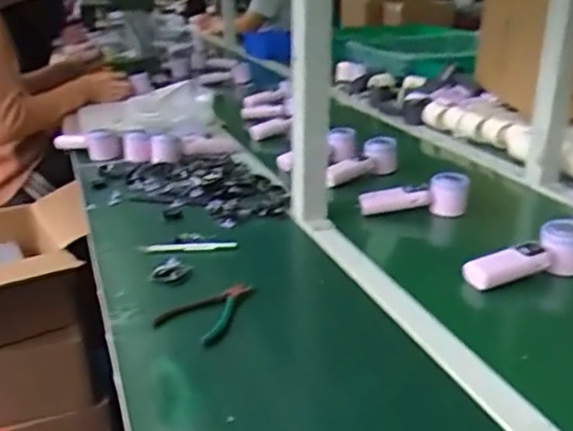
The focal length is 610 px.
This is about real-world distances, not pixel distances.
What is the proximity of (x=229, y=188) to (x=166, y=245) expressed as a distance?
0.200m

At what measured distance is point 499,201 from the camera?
1.148 m

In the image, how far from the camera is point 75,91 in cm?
168.7

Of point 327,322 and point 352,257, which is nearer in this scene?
point 327,322

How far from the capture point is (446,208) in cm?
97.6

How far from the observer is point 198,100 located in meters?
1.393

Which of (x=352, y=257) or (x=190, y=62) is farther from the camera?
(x=190, y=62)

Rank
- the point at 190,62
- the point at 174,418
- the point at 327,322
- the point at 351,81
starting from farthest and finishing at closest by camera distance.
the point at 190,62 → the point at 351,81 → the point at 327,322 → the point at 174,418

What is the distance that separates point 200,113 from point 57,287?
0.482 m

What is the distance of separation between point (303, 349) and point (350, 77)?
4.407ft

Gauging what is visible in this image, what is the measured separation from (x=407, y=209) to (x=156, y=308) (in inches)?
17.53

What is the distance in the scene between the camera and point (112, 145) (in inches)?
51.62

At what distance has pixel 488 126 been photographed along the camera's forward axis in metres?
1.267

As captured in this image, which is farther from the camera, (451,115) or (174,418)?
(451,115)

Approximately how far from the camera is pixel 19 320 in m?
1.215

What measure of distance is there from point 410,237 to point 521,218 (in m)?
0.256

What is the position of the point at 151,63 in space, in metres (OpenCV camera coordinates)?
(-0.497, -0.557, 2.259)

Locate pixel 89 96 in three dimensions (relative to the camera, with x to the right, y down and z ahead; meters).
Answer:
(-0.555, -0.335, 1.730)

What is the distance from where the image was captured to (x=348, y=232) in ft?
3.309

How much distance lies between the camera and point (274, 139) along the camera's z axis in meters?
1.435

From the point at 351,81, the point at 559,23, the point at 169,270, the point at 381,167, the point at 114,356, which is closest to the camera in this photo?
the point at 114,356

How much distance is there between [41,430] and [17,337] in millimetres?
251

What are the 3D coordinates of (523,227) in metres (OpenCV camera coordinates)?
(0.428, 0.022, 1.108)
